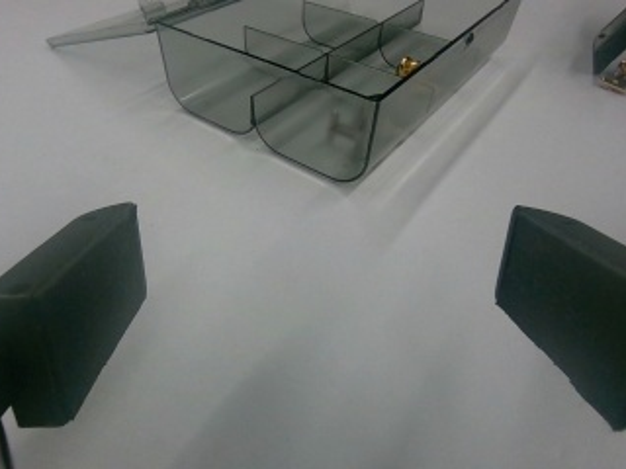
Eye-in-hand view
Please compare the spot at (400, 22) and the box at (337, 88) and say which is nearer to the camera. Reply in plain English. The box at (337, 88) is closest.
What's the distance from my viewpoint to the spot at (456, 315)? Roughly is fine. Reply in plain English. Roughly 0.14 m from the viewpoint.
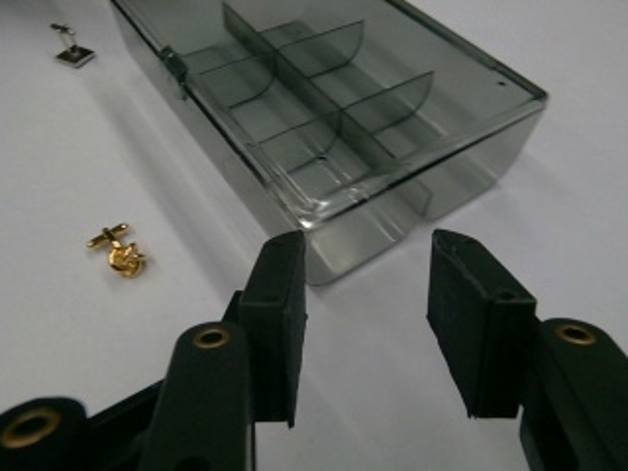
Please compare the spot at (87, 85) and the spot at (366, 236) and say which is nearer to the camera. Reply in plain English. The spot at (366, 236) is closest.
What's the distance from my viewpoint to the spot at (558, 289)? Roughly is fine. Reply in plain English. Roughly 0.17 m from the viewpoint.
